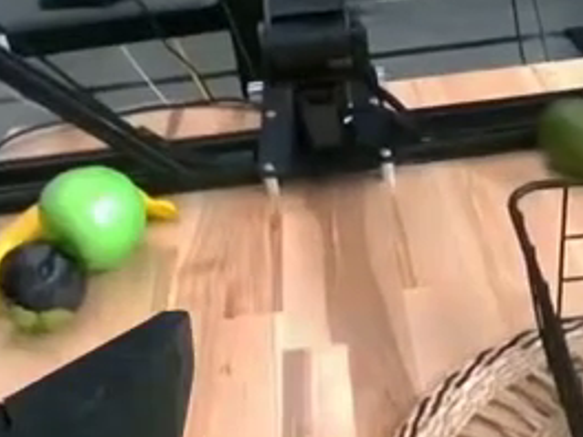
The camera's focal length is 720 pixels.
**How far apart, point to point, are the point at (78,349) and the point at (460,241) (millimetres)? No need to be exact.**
around 294mm

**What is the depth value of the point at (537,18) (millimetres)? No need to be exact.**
around 3152mm

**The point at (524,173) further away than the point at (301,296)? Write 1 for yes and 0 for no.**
1

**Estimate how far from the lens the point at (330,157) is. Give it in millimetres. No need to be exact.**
around 655mm

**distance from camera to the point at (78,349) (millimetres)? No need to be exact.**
around 520mm

